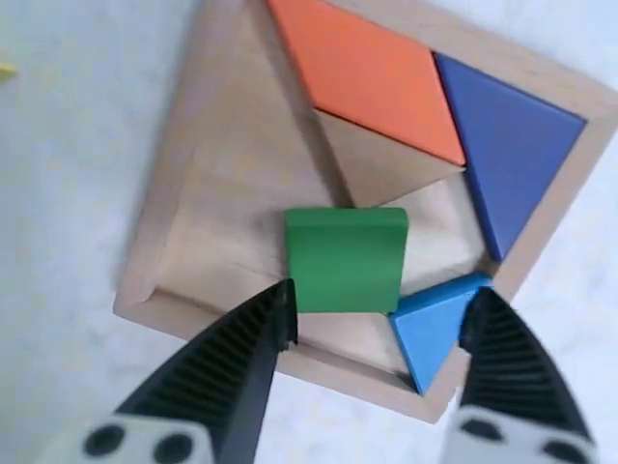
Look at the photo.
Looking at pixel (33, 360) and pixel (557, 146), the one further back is pixel (33, 360).
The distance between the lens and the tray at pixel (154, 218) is 5.6 in.
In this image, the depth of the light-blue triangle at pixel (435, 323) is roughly 5.9 in.
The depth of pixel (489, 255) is 5.9 in.
